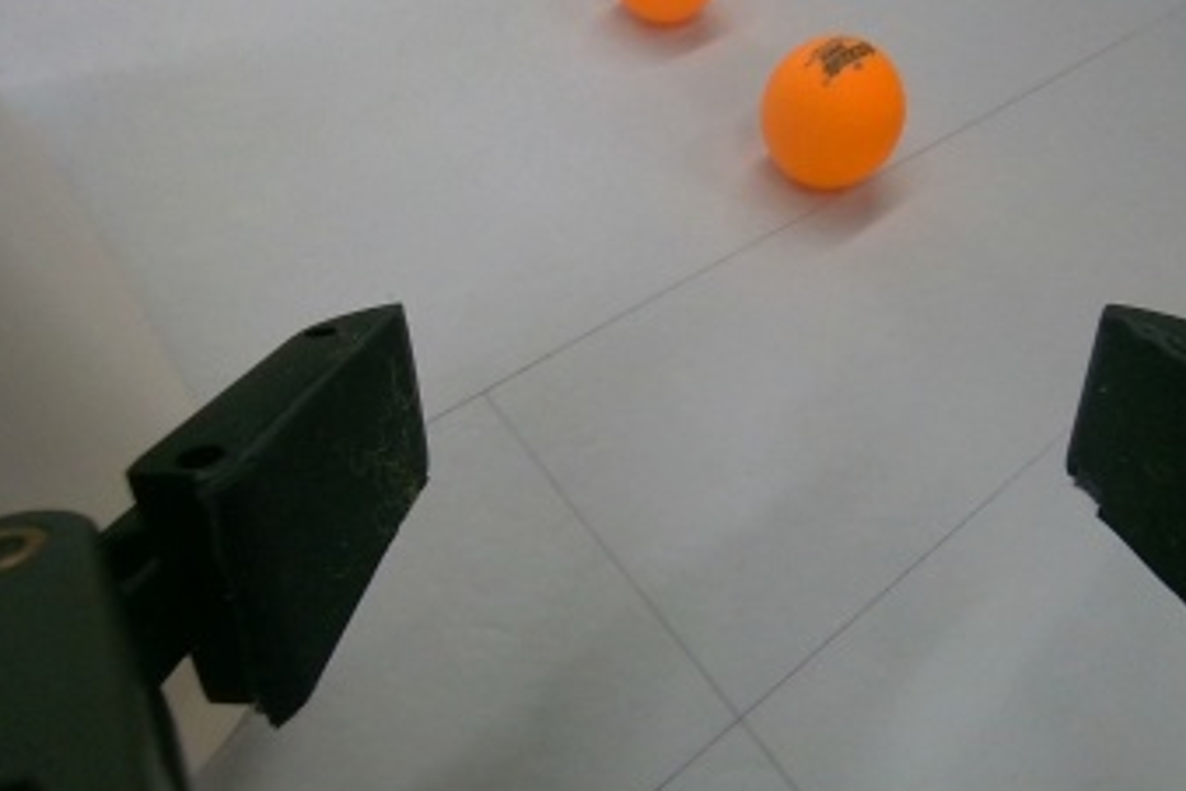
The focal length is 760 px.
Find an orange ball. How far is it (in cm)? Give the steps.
Pixel: (837, 92)
Edges: (834, 36), (834, 187)
Apparent span = 187 - 36 = 151 px
True span ≈ 3.8 cm
Distance = focal length · true span / apparent span = 760 · 3.8 / 151 = 19.1 cm
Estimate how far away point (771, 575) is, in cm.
15.4
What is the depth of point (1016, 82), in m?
0.264
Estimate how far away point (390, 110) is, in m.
0.236
